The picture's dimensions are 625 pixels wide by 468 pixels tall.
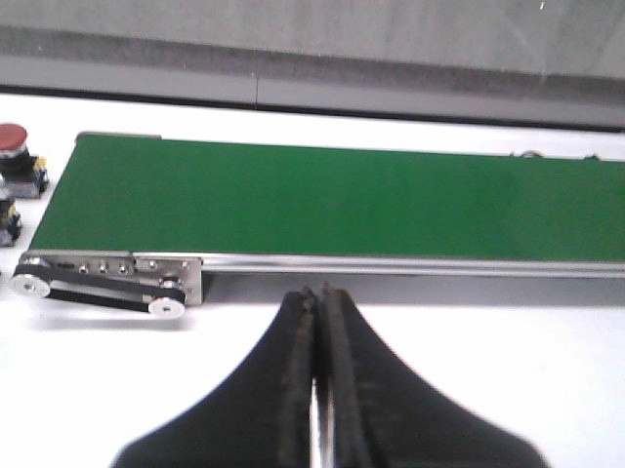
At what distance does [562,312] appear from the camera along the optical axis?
1.515 feet

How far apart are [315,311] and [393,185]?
1.177ft

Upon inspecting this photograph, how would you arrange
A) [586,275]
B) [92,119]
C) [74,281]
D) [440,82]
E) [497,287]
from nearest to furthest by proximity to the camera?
[74,281] → [586,275] → [497,287] → [92,119] → [440,82]

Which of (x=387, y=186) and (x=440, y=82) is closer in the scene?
(x=387, y=186)

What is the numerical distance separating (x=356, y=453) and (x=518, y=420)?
38.2 cm

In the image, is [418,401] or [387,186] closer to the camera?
[418,401]

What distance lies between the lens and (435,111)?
2.213 feet

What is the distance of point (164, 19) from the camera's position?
1.942 ft

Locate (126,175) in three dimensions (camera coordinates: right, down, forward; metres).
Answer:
(-0.167, -0.032, 0.430)

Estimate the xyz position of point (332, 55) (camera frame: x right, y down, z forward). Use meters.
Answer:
(0.024, -0.196, 0.597)

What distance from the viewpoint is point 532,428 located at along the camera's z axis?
38.2cm

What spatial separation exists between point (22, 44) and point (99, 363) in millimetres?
404

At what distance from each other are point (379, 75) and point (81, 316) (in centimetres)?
43.9

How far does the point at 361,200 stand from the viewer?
17.43 inches

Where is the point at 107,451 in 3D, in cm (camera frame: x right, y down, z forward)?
(-14.3, 16.7, 33.5)

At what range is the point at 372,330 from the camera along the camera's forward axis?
97 mm

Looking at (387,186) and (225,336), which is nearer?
(225,336)

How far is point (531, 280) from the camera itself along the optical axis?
0.49 m

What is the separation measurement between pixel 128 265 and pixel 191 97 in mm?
329

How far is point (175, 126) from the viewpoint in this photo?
60.1 cm

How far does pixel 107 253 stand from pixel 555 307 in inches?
15.98

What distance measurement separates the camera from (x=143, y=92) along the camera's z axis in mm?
627

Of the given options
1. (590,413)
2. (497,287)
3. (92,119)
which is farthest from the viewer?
(92,119)
